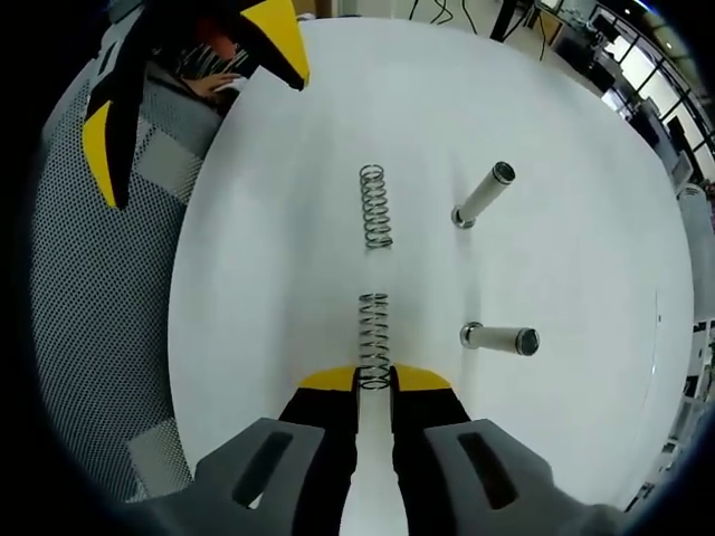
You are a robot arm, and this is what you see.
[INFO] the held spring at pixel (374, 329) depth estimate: 5 in
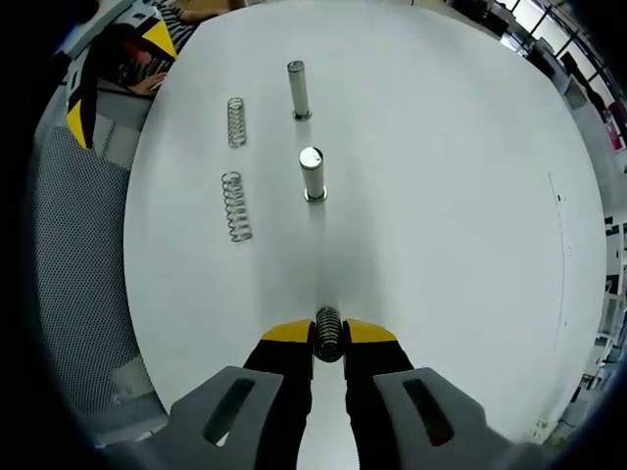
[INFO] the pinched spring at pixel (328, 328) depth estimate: 4 in
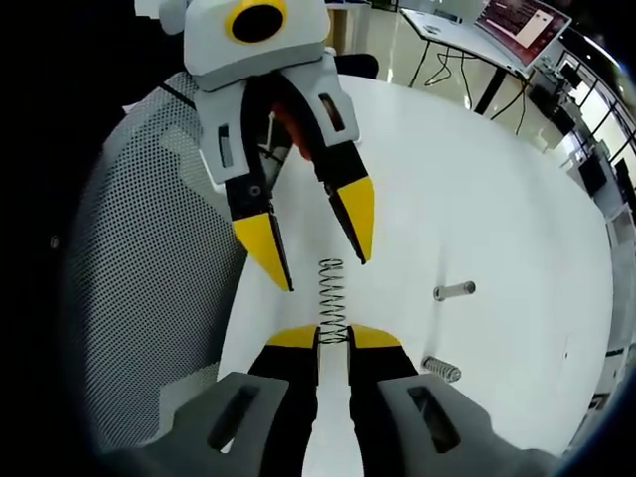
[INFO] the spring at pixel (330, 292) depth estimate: 8 in
